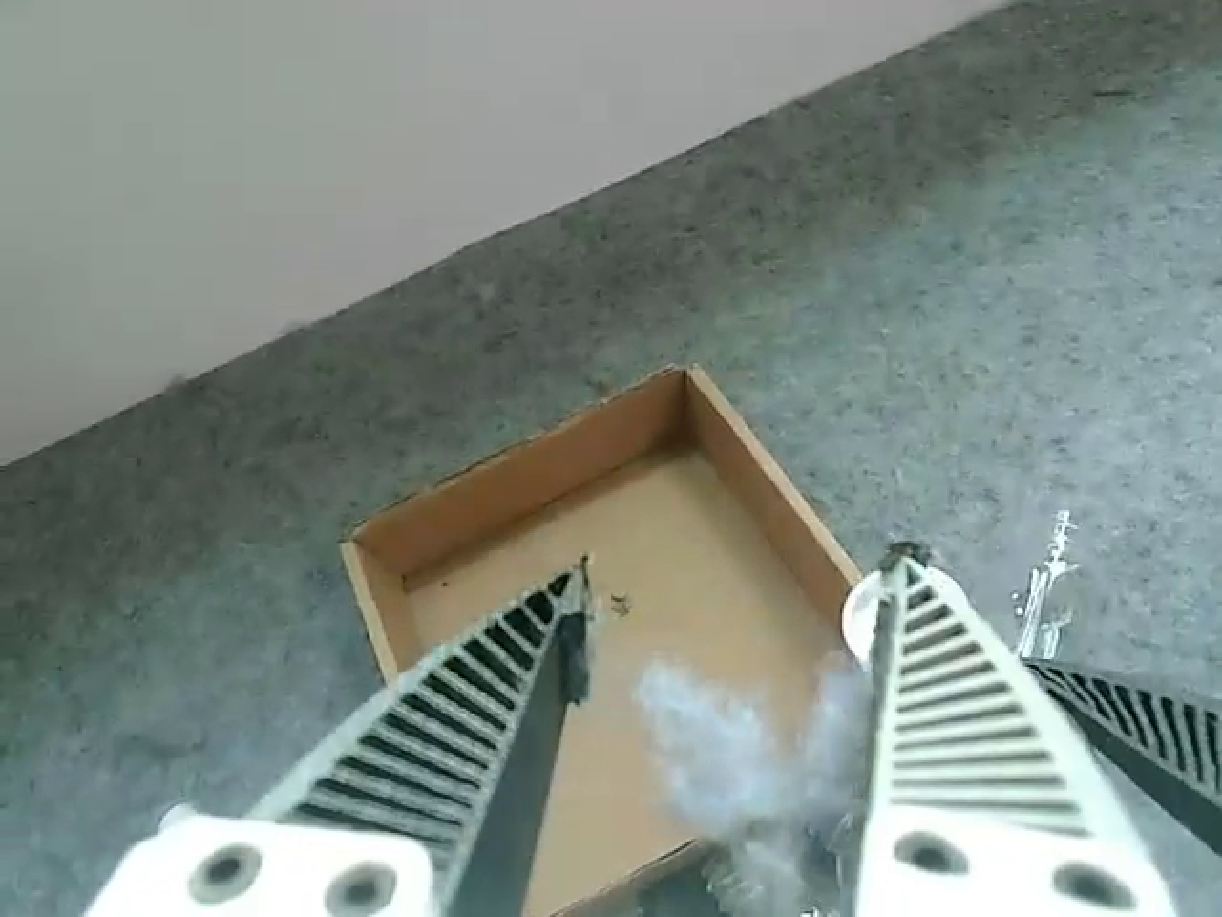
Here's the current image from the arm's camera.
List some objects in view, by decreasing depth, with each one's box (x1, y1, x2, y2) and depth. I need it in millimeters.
1. cardboard box: [344, 369, 859, 917]; 308 mm
2. clear plastic object: [1012, 510, 1079, 659]; 285 mm

